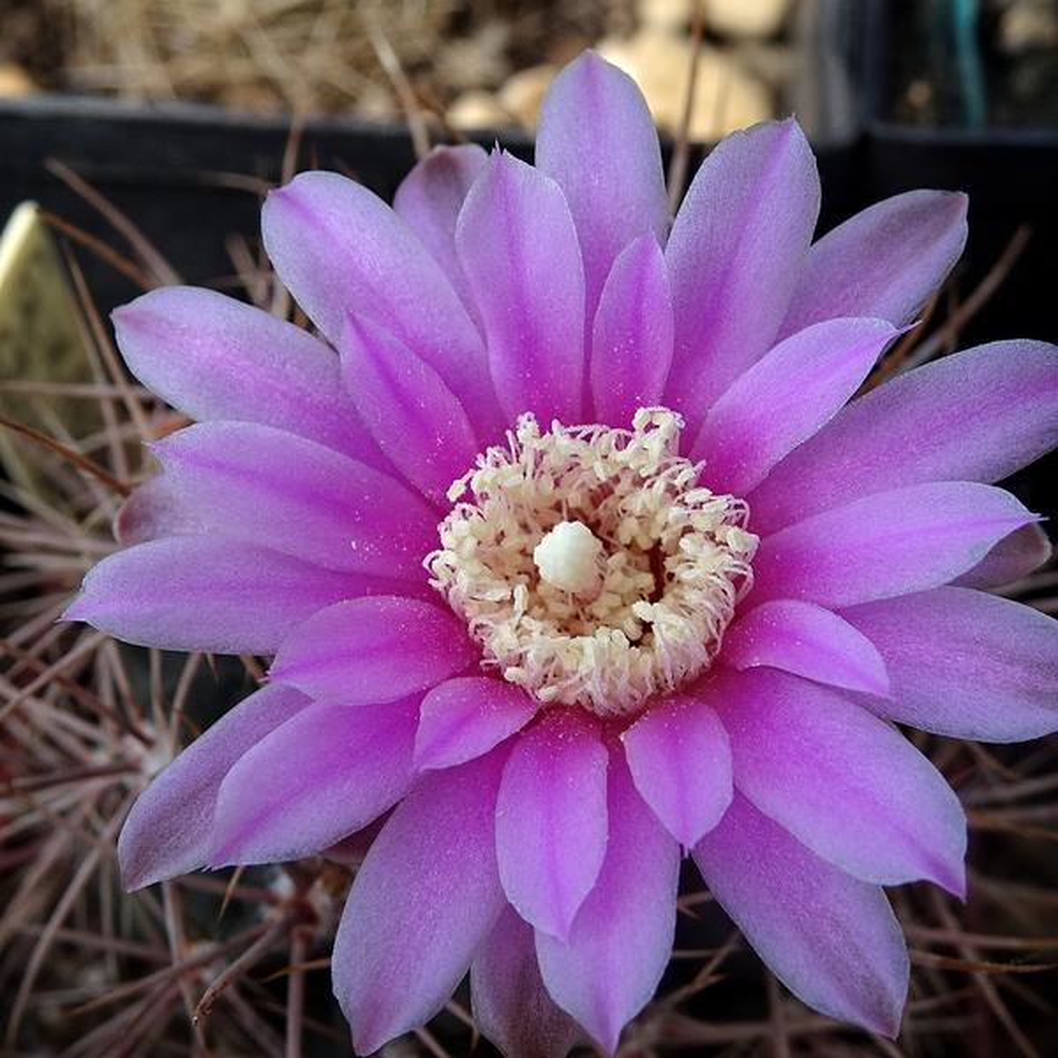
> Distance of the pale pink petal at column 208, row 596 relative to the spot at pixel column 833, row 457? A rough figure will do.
3 cm.
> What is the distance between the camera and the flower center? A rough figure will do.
10 cm.
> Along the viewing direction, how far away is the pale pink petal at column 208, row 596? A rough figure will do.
9 cm.
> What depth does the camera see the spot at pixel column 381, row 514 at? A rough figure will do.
10 cm.
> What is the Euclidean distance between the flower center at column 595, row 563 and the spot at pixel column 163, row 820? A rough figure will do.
3 cm.
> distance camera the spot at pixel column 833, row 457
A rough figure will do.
10 cm.
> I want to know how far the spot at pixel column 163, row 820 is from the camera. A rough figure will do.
9 cm.
